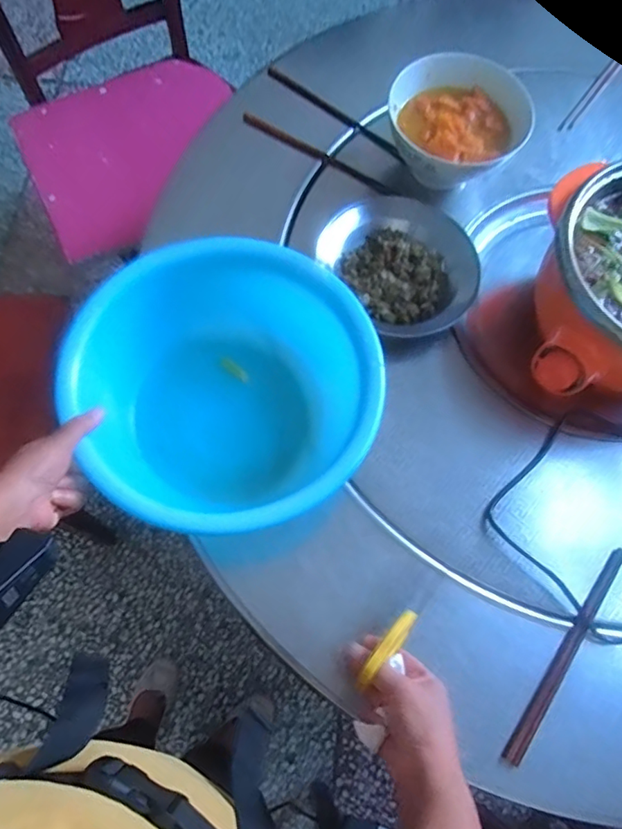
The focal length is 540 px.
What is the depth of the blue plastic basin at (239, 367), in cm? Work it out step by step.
Edges: (54, 385), (386, 385)
Physical size ≈ 34.2 cm
Apparent size = 386 - 54 = 332 px
Distance from the camera = focal length × physical size / apparent size = 540 × 34.2 / 332 = 55.6 cm
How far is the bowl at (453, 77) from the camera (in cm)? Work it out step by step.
Edges: (389, 120), (535, 120)
Physical size ≈ 18.9 cm
Apparent size = 535 - 389 = 146 px
Distance from the camera = focal length × physical size / apparent size = 540 × 18.9 / 146 = 69.9 cm
